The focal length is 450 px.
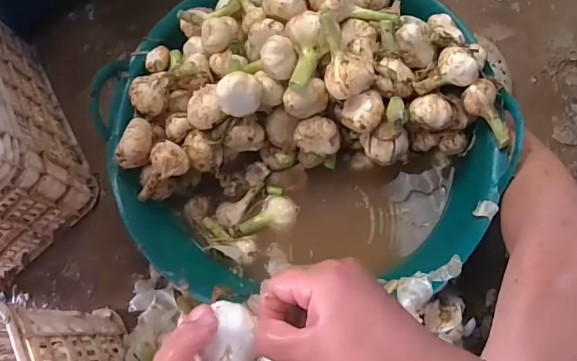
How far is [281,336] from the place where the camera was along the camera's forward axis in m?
0.251

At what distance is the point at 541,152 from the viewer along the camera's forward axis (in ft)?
1.681

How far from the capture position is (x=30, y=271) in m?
0.776

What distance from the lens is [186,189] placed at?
0.658 meters

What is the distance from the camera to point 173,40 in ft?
2.202

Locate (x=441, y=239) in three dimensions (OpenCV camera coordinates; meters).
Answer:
(0.207, 0.075, 0.584)

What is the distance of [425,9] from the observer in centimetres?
62.4

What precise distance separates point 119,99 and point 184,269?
11.74 inches

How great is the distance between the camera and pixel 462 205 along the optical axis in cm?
58.6

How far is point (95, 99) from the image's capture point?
0.620 metres

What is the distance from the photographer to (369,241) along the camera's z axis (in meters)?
0.642

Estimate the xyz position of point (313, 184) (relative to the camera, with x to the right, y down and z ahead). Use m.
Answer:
(0.037, 0.006, 0.660)

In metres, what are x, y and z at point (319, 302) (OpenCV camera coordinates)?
(0.018, 0.069, 0.253)
